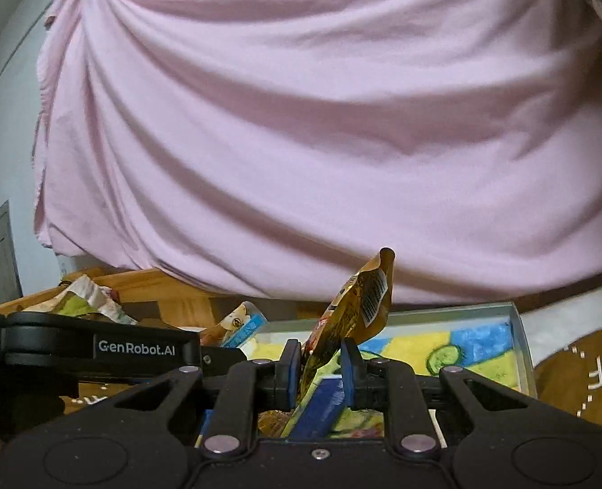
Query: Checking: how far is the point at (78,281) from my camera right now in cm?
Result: ~48.0cm.
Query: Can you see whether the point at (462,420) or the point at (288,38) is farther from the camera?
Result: The point at (288,38).
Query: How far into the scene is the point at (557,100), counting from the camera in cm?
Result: ~28.3cm.
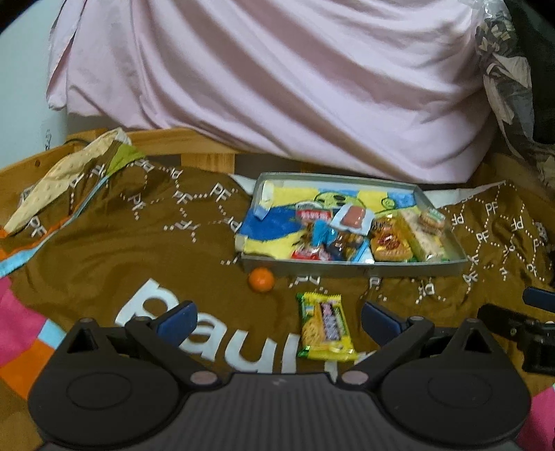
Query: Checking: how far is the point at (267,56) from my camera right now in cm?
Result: ~40.5cm.
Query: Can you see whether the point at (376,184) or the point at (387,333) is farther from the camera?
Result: The point at (376,184).
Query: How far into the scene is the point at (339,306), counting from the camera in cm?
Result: ~30.0cm.
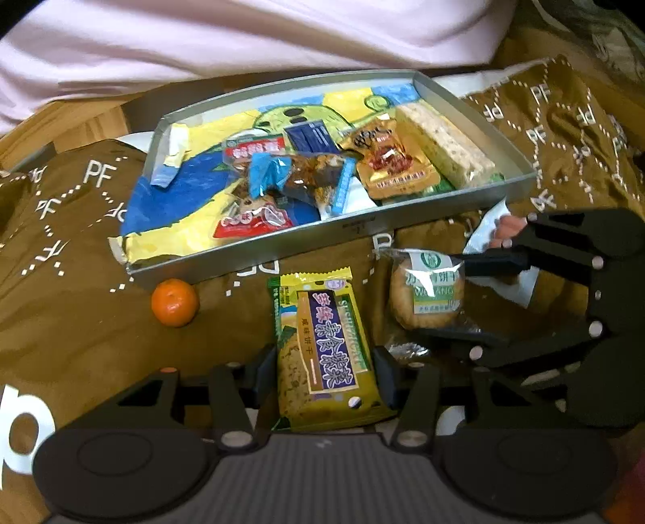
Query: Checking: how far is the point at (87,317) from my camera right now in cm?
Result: ~16.1cm.
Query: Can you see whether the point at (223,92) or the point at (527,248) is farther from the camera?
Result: The point at (223,92).
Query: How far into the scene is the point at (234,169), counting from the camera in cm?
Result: ~26.0cm.
